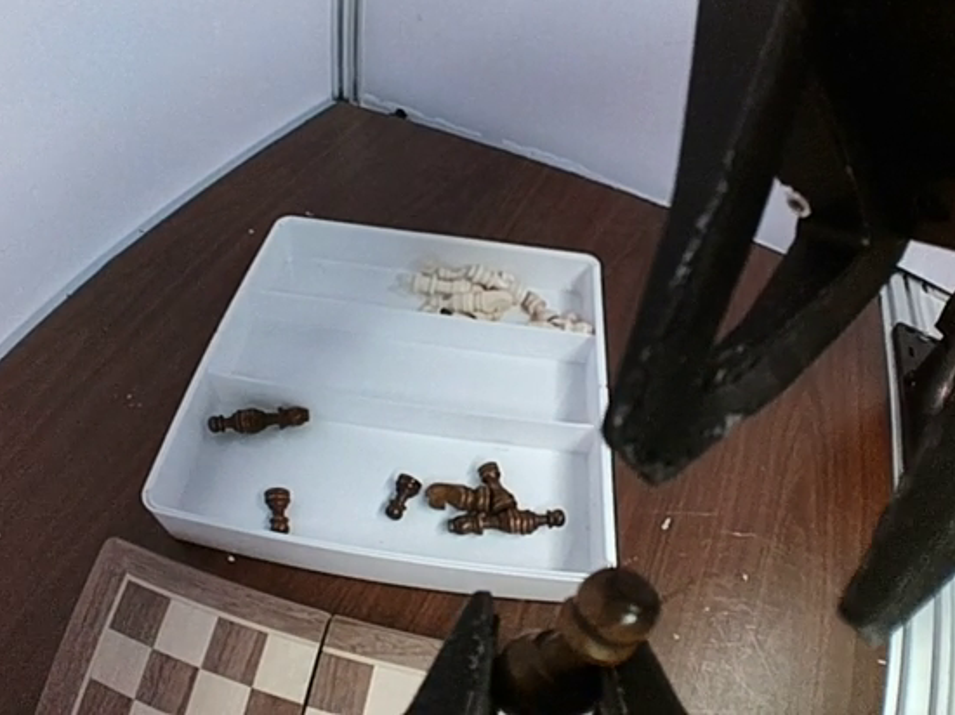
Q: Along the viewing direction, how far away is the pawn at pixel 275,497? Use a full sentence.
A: The pawn at pixel 275,497 lies at roughly 311 mm from the camera.
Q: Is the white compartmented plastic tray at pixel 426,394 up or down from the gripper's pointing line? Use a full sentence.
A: To aim directly at the white compartmented plastic tray at pixel 426,394, the end effector must shift, in its own frame, down.
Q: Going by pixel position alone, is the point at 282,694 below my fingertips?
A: Yes.
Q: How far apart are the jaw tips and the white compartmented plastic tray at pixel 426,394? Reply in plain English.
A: Distance from the fingertips to the white compartmented plastic tray at pixel 426,394: 312 mm.
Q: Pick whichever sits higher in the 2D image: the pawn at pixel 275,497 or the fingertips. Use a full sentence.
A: In the 2D image, the pawn at pixel 275,497 appears higher than the fingertips.
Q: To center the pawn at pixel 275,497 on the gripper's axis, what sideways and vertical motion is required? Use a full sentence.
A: To center the pawn at pixel 275,497 on the tool axis, the gripper moves 159 mm to the left and 139 mm down.
